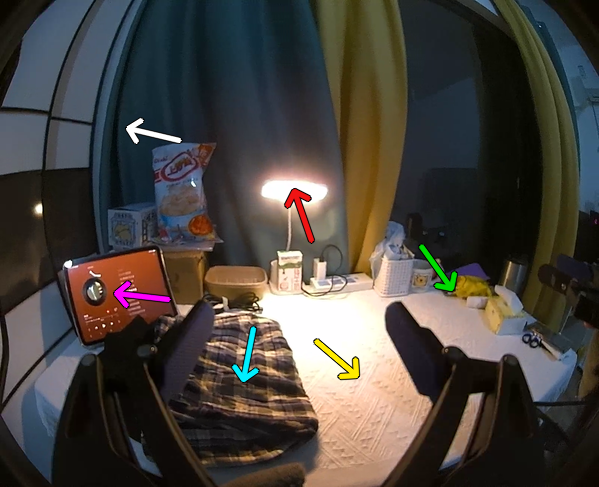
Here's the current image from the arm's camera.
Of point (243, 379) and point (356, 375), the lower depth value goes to point (243, 379).
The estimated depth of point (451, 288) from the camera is 22.7 inches.
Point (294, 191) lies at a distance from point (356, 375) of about 16.1 inches.
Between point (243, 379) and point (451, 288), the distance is 24.6 inches.
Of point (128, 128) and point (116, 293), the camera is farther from point (128, 128).
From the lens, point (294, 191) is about 20.2 inches away.
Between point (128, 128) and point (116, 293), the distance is 17.3 inches.
